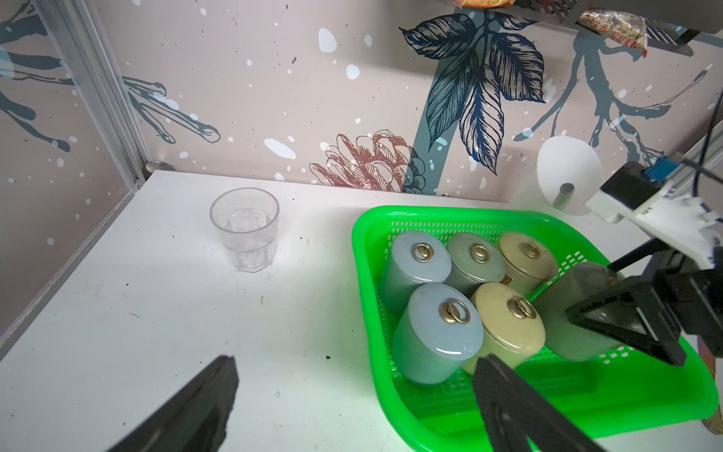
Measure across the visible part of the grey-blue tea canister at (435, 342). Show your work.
Real size ≈ 10.1 cm
Edge pixels: (416, 383), (460, 292)
Apparent size = √((460 - 416)² + (383 - 292)²) = 101 px
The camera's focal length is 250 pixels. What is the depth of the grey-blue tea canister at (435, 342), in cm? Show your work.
Depth = focal length × real size / apparent size = 250 × 10.1 / 101 = 25.0 cm
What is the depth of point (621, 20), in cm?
27.5
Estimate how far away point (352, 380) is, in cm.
29.3
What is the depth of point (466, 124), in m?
0.518
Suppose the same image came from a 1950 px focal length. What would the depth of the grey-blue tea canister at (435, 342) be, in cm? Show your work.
Depth = focal length × real size / apparent size = 1950 × 10.1 / 101 = 195.0 cm
